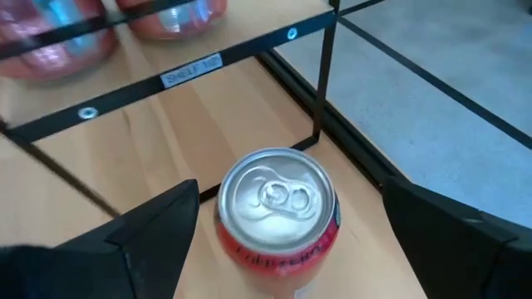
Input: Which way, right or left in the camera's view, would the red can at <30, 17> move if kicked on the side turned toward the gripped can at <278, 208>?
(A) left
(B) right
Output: (A) left
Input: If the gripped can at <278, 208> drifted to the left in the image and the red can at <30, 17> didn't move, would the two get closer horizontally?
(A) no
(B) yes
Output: (B) yes
